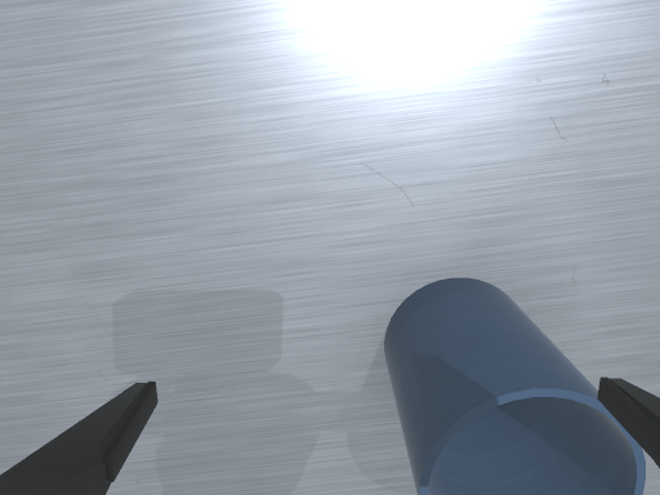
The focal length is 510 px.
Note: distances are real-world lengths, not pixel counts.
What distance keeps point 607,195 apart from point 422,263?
0.10 m

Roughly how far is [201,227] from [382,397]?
0.13 meters

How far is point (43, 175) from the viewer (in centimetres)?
24.4

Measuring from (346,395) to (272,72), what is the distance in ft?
0.56

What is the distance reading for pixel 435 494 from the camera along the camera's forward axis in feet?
0.65

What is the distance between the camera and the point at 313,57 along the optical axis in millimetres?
231

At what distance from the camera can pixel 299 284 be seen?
0.854ft

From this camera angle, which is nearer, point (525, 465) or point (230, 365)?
point (525, 465)

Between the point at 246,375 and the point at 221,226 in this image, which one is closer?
the point at 221,226

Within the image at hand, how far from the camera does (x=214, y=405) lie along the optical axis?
0.916 ft

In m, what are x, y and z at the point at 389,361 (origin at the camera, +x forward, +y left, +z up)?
(0.247, -0.029, -0.055)

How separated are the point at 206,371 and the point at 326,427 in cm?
7.3

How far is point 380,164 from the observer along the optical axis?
0.801 feet

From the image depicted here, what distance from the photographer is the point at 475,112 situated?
0.781ft

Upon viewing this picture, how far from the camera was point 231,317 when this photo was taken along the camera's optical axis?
265mm

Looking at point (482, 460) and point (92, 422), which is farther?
point (482, 460)

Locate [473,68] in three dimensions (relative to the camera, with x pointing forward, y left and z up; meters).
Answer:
(0.233, -0.065, 0.081)

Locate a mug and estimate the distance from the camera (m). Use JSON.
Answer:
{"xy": [486, 365], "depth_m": 0.178}
